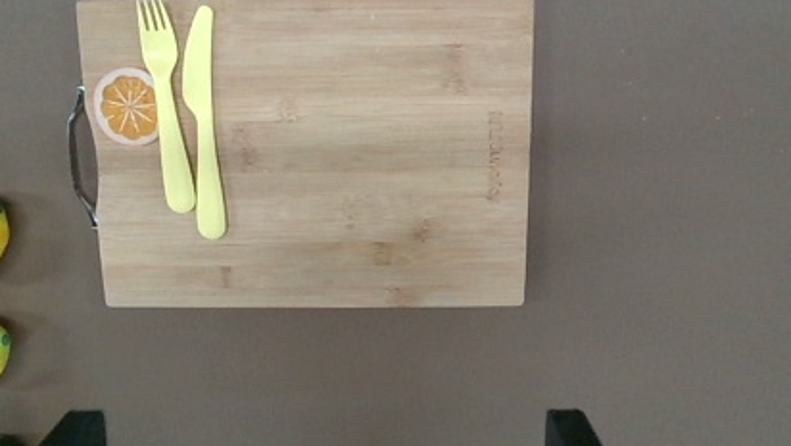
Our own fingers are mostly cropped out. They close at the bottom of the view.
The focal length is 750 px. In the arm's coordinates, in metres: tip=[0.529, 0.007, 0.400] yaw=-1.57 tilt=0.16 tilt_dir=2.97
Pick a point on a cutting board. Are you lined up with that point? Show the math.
Cutting board: pixel (375, 112)
Where the gripper would land: (375, 96)
Gap right in the image ≈ 0.000 m
Gap up in the image ≈ -0.011 m
Image right, in the arm's axes = (cos(yaw), sin(yaw)) = (cos(-1.57), sin(-1.57)) = (0.001, -1.000)
Image up, in the arm's axes = (-sin(yaw), cos(yaw)) = (1.000, 0.001)
Move = gap right × image right + gap up × image up = 0.000 × (0.001, -1.000) + (-0.011) × (1.000, 0.001) = (-0.011, 0.000) m
New position = tip + move = (0.529, 0.007) + (-0.011, 0.000) = (0.518, 0.007) m
Length of the move = √((-0.011)² + 0.000²) = 0.011 m
Lined up (within 0.02 m)? 0.011 < 0.02, so yes
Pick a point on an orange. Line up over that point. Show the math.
Orange: pixel (123, 102)
Where the gripper would land: (375, 96)
Gap right in the image ≈ -0.185 m
Gap up in the image ≈ 0.000 m
Image right, in the arm's axes = (cos(yaw), sin(yaw)) = (cos(-1.57), sin(-1.57)) = (0.001, -1.000)
Image up, in the arm's axes = (-sin(yaw), cos(yaw)) = (1.000, 0.001)
Move = gap right × image right + gap up × image up = -0.185 × (0.001, -1.000) + 0.000 × (1.000, 0.001) = (0.000, 0.185) m
New position = tip + move = (0.529, 0.007) + (0.000, 0.185) = (0.529, 0.192) m
Length of the move = √(0.000² + 0.185²) = 0.185 m
Lined up to begin with (within 0.02 m)? 0.185 ≥ 0.02, so no
